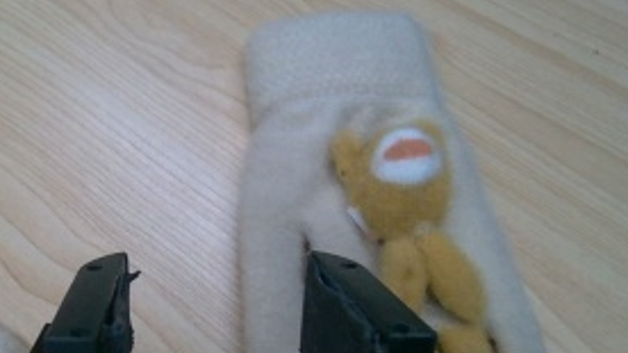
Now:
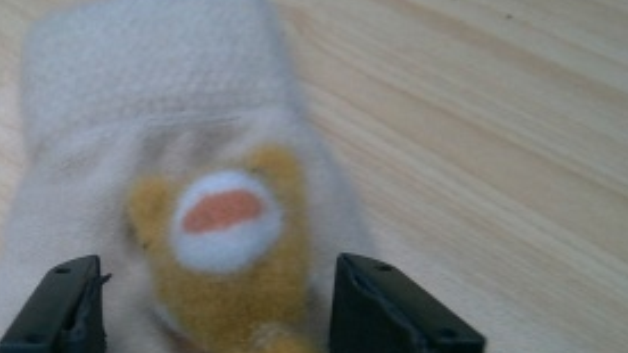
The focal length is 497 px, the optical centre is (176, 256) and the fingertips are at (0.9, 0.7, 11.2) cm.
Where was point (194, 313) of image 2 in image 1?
[386, 208]
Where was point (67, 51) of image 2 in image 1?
[287, 48]
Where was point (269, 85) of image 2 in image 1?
[422, 83]
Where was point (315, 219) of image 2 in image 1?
[452, 169]
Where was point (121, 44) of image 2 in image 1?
[326, 47]
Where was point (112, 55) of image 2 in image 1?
[320, 54]
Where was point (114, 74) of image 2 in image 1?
[322, 66]
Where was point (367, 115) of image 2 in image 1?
[482, 112]
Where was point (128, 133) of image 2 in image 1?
[331, 104]
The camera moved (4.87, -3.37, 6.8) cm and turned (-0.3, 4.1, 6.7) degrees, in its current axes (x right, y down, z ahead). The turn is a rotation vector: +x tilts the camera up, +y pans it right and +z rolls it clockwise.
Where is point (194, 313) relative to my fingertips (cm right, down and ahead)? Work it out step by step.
Match in image 1: (386, 208)
Lens distortion: small
Without the rotation = (386, 208) rotated by (0.3, -4.1, -6.7) degrees = (339, 185)
Shift in x = 339 - 194 = 145 px
Pixels from centre = 339 - 176 = 163 px
Depth = (focal length * move right - pixels from centre * move ahead) / shift = (497 * 4.87 - 163 * 6.8) / 145 = (2420.39 - 1108.4) / 145 = 1311.99 / 145 = 9.0 cm
Right of the camera = (x - centre x) * depth / focal length = (194 - 176) * 9.0 / 497 = 0.3 cm
Down from the camera = (y - centre y) * depth / focal length = (313 - 256) * 9.0 / 497 = 1.0 cm
From the fingertips = (right, down, depth) - fingertips = (0.3, 1.0, 9.0) - (0.9, 0.7, 11.2) = (-0.6, 0.3, -2.2) cm
Between the fingers? yes
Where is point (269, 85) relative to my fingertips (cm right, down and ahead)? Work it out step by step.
Match in image 1: (422, 83)
Lens distortion: small
Without the rotation = (422, 83) rotated by (0.3, -4.1, -6.7) degrees = (359, 61)
Shift in x = 359 - 269 = 90 px
Pixels from centre = 359 - 176 = 183 px
Depth = (focal length * move right - pixels from centre * move ahead) / shift = (497 * 4.87 - 183 * 6.8) / 90 = (2420.39 - 1244.4) / 90 = 1175.99 / 90 = 13.1 cm
Right of the camera = (x - centre x) * depth / focal length = (269 - 176) * 13.1 / 497 = 2.5 cm
Down from the camera = (y - centre y) * depth / focal length = (85 - 256) * 13.1 / 497 = -4.5 cm
From the fingertips = (right, down, depth) - fingertips = (2.5, -4.5, 13.1) - (0.9, 0.7, 11.2) = (1.6, -5.2, 1.9) cm
Between the fingers? no
